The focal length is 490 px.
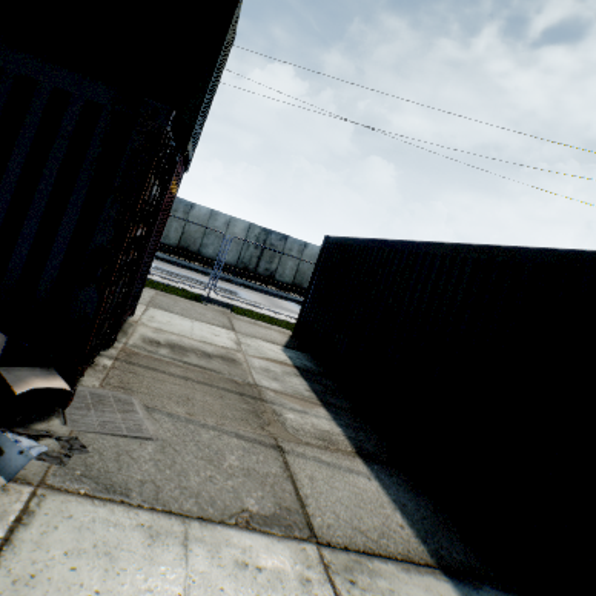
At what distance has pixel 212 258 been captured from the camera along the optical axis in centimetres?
2959

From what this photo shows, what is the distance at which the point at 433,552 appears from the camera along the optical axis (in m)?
4.54

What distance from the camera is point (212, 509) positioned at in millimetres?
4010

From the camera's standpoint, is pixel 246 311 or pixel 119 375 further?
pixel 246 311

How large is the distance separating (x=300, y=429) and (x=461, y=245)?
11.1 ft

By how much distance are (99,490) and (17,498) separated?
0.54 m

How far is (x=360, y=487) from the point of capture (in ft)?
17.6

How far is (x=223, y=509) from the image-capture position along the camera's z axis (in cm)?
406

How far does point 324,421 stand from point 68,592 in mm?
4679

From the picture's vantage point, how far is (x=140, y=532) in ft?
11.3

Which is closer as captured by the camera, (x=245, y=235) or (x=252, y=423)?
(x=252, y=423)

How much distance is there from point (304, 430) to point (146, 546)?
3.35 m

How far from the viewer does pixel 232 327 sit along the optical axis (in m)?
12.1

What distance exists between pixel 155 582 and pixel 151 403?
110 inches

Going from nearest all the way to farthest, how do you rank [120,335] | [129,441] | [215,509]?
[215,509] → [129,441] → [120,335]

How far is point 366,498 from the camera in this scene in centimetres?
515

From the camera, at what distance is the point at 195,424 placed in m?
5.51

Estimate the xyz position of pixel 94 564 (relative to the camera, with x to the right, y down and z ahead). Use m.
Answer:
(-1.15, 1.49, 3.03)

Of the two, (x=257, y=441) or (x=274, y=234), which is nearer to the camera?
(x=257, y=441)

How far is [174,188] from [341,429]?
4.97 metres

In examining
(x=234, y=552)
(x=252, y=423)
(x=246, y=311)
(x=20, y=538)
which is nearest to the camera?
(x=20, y=538)

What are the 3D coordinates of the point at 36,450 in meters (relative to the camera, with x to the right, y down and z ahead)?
(-1.99, 1.13, 3.96)

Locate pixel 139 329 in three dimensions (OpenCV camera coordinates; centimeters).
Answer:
(-279, 50, 882)
